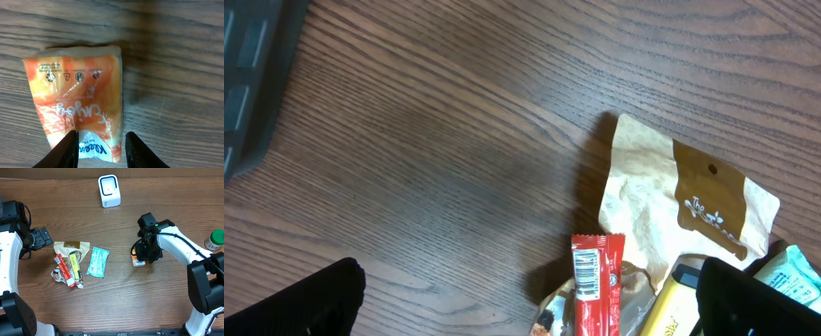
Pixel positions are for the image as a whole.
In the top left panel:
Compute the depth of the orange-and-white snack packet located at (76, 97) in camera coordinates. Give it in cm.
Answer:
The depth is 8.8 cm.
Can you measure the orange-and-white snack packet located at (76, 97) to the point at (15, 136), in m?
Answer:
About 0.104 m.
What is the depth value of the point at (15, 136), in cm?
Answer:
Estimated at 14.4 cm.
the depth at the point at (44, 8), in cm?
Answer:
8.8 cm from the camera.
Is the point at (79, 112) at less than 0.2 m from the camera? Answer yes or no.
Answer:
Yes
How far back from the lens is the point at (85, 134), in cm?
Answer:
Around 9.6 cm.
